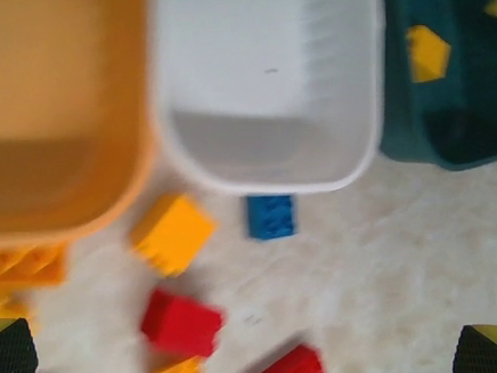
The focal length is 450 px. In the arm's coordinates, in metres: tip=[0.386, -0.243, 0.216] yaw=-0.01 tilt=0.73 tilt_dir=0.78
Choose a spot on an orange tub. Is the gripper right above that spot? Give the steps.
Orange tub: at (16, 139)
Where the gripper would land: (70, 253)
Offset right in the image ≈ -0.027 m
Offset up in the image ≈ 0.062 m
Image right, in the arm's axes = (cos(yaw), sin(yaw)) = (cos(-0.01), sin(-0.01)) = (1.000, -0.010)
Image up, in the arm's axes = (-sin(yaw), cos(yaw)) = (0.010, 1.000)
Move = offset right × image right + offset up × image up = -0.027 × (1.000, -0.010) + 0.062 × (0.010, 1.000) = (-0.026, 0.062) m
Target = tip + move = (0.386, -0.243) + (-0.026, 0.062) = (0.360, -0.181) m
Length of the move = √((-0.026)² + 0.062²) = 0.067 m
Lined up (within 0.02 m)? 0.067 ≥ 0.02, so no
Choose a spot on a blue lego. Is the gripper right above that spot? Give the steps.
Blue lego: at (269, 211)
Where the gripper would land: (70, 253)
Offset right in the image ≈ 0.132 m
Offset up in the image ≈ 0.021 m
Image right, in the arm's axes = (cos(yaw), sin(yaw)) = (cos(-0.01), sin(-0.01)) = (1.000, -0.010)
Image up, in the arm's axes = (-sin(yaw), cos(yaw)) = (0.010, 1.000)
Move = offset right × image right + offset up × image up = 0.132 × (1.000, -0.010) + 0.021 × (0.010, 1.000) = (0.132, 0.020) m
Target = tip + move = (0.386, -0.243) + (0.132, 0.020) = (0.518, -0.223) m
Length of the move = √(0.132² + 0.020²) = 0.134 m
Lined up (within 0.02 m)? 0.134 ≥ 0.02, so no
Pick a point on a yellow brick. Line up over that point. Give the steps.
Yellow brick: at (173, 230)
Where the gripper would land: (70, 253)
Offset right in the image ≈ 0.056 m
Offset up in the image ≈ 0.011 m
Image right, in the arm's axes = (cos(yaw), sin(yaw)) = (cos(-0.01), sin(-0.01)) = (1.000, -0.010)
Image up, in the arm's axes = (-sin(yaw), cos(yaw)) = (0.010, 1.000)
Move = offset right × image right + offset up × image up = 0.056 × (1.000, -0.010) + 0.011 × (0.010, 1.000) = (0.056, 0.010) m
Target = tip + move = (0.386, -0.243) + (0.056, 0.010) = (0.442, -0.233) m
Length of the move = √(0.056² + 0.010²) = 0.057 m
Lined up already (within 0.02 m)? 0.057 ≥ 0.02, so no
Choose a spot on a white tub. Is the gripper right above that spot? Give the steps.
White tub: at (267, 23)
Where the gripper would land: (70, 253)
Offset right in the image ≈ 0.138 m
Offset up in the image ≈ 0.160 m
Image right, in the arm's axes = (cos(yaw), sin(yaw)) = (cos(-0.01), sin(-0.01)) = (1.000, -0.010)
Image up, in the arm's axes = (-sin(yaw), cos(yaw)) = (0.010, 1.000)
Move = offset right × image right + offset up × image up = 0.138 × (1.000, -0.010) + 0.160 × (0.010, 1.000) = (0.140, 0.159) m
Target = tip + move = (0.386, -0.243) + (0.140, 0.159) = (0.526, -0.084) m
Length of the move = √(0.140² + 0.159²) = 0.212 m
Lined up (within 0.02 m)? 0.212 ≥ 0.02, so no
